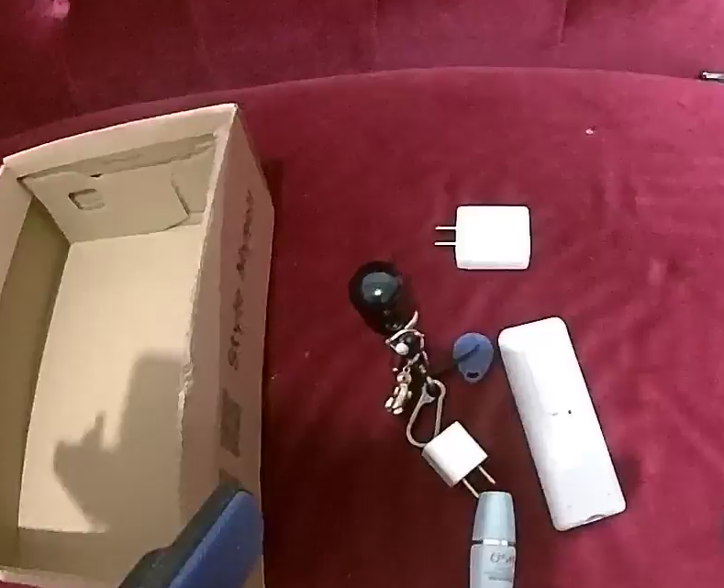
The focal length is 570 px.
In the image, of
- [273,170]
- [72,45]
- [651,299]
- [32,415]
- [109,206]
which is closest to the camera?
[651,299]

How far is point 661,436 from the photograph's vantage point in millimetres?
320

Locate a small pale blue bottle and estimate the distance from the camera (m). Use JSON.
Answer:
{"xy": [493, 561], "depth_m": 0.285}

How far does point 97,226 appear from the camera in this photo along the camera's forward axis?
456 millimetres

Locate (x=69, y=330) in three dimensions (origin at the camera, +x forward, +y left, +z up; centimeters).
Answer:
(43.0, 24.9, -2.6)

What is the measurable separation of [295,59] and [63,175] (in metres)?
0.258

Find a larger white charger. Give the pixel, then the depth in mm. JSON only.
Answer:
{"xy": [495, 236], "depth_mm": 375}

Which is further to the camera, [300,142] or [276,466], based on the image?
[300,142]

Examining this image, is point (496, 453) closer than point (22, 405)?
Yes

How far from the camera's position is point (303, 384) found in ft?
1.237

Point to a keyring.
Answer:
(413,376)

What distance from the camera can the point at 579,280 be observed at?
37.7cm

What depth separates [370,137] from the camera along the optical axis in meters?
0.478

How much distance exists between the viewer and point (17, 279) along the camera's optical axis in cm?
39.4

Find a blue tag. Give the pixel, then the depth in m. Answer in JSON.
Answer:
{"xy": [473, 349], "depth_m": 0.363}

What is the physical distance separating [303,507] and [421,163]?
10.94 inches

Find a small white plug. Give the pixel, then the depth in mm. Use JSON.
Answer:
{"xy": [456, 451], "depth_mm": 320}

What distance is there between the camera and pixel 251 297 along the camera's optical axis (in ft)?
1.218

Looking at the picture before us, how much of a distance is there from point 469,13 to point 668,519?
45.9 centimetres

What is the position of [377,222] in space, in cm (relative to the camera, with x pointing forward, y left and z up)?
(42.8, -1.1, 5.4)

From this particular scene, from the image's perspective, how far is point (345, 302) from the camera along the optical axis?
0.401 m

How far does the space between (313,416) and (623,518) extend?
0.684ft
